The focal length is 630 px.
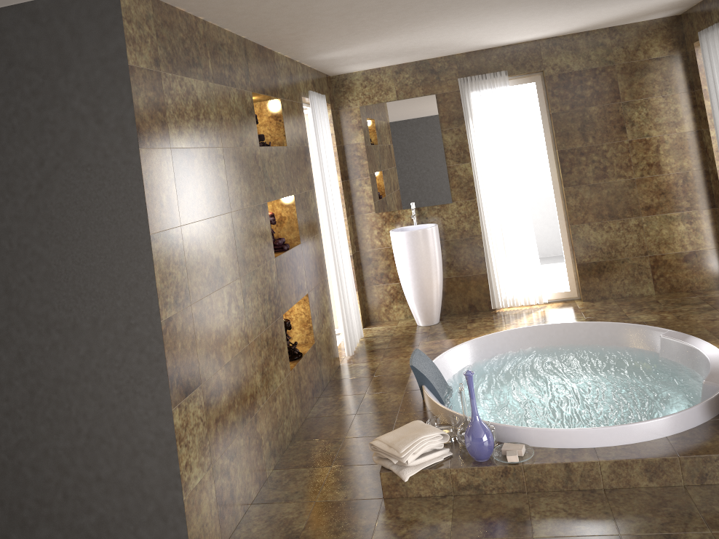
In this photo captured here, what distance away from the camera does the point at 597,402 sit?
12.3 feet

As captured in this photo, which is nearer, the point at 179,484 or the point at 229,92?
the point at 179,484

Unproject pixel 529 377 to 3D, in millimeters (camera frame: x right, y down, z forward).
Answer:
(1079, 663, 4265)

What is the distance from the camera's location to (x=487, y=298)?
6.27 m

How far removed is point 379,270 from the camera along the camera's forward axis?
21.0 feet

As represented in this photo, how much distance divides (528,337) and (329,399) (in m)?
1.51

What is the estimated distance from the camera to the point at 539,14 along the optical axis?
14.7 feet

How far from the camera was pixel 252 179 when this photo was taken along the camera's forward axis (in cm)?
379

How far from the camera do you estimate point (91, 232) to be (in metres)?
2.68

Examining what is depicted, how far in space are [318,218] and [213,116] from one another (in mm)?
1957

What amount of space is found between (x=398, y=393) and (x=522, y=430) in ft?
4.56

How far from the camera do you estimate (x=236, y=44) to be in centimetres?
370

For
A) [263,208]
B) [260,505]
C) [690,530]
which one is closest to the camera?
[690,530]

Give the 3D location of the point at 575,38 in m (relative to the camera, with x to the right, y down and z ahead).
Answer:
(2.04, -2.14, 5.62)

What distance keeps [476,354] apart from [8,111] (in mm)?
3377

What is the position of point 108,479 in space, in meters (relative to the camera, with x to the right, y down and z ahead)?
(-1.04, 0.84, 2.86)

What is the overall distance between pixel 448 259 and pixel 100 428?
4.02 m

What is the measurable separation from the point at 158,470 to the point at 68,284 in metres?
0.85

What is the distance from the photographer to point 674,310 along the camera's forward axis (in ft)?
17.8

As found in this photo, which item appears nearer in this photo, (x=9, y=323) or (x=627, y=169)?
(x=9, y=323)

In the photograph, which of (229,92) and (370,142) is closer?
(229,92)

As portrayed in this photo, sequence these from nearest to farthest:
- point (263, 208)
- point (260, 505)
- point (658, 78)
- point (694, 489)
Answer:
point (694, 489) < point (260, 505) < point (263, 208) < point (658, 78)

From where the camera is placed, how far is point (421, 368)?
4121mm
